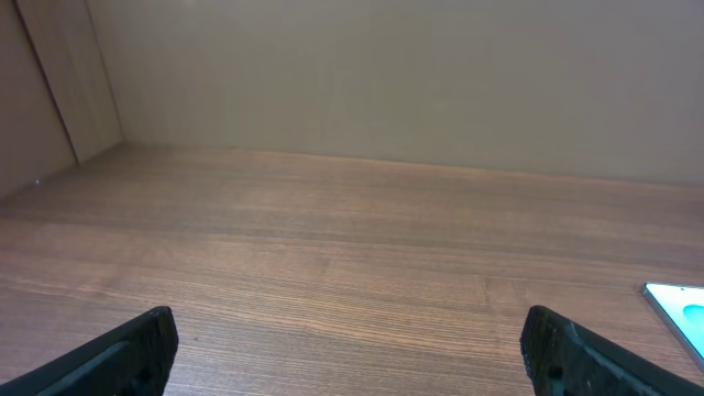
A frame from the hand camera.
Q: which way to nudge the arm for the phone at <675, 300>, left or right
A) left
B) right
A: B
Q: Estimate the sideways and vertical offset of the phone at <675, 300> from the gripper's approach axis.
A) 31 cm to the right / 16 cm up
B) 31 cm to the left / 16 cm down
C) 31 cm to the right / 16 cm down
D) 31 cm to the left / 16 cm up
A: C
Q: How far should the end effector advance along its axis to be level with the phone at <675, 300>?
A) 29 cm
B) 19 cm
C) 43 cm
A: B
